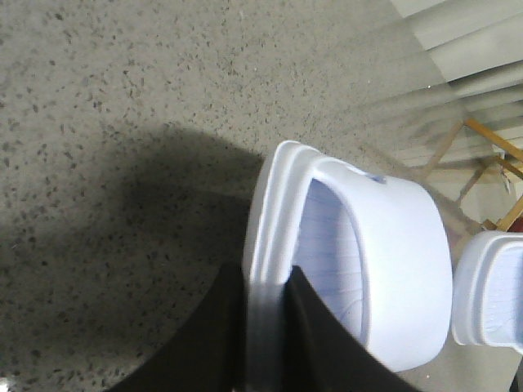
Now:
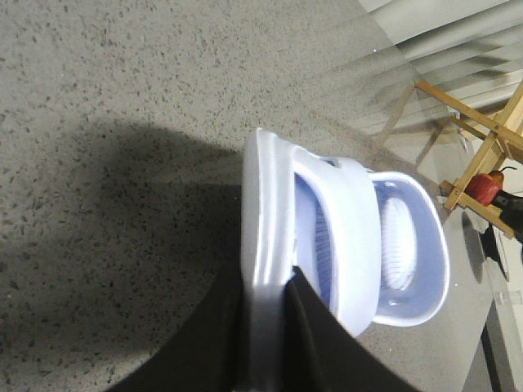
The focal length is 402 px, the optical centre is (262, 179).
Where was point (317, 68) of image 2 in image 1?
[372, 99]
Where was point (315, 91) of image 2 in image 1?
[368, 121]
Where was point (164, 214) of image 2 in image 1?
hidden
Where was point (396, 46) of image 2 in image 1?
[448, 84]
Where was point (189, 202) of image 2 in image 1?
hidden
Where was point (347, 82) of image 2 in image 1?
[398, 115]
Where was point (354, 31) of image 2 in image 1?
[409, 66]
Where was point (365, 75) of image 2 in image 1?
[416, 109]
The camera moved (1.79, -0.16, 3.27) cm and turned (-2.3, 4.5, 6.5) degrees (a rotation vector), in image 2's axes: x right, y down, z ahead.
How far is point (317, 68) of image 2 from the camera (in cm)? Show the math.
Match in image 1: (372, 99)
Lens distortion: small
Without the rotation = (372, 99) rotated by (2.3, -4.5, -6.5) degrees = (329, 74)
Disparity in x = 329 − 317 = 12 px
Pixels from centre = 329 − 262 = 67 px
Depth = (focal length × move right − pixels from centre × move ahead) ÷ disparity = (402 × 1.79 − 67 × 3.27) ÷ 12 = (719.58 − 219.09) ÷ 12 = 500.49 ÷ 12 = 41.7 cm
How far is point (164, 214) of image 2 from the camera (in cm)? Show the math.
Match in image 1: hidden, so can't triangulate
Estimated depth ≈ 20.4 cm
